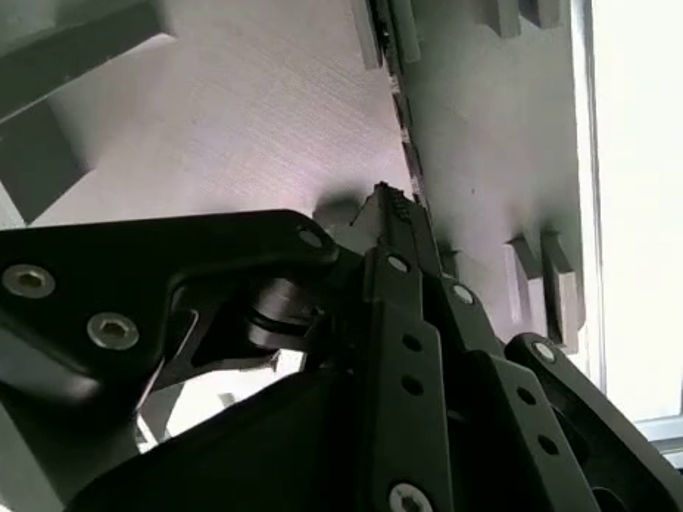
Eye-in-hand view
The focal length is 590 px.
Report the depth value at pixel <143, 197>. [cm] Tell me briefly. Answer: The z-distance from the camera to pixel <143, 197> is 20 cm.
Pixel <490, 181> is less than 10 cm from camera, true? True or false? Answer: False
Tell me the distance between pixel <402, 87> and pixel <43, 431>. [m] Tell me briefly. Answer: Pixel <402, 87> and pixel <43, 431> are 0.13 m apart.
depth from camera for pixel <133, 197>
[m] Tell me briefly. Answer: The range from the camera to pixel <133, 197> is 0.20 m.
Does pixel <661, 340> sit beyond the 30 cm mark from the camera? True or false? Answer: False
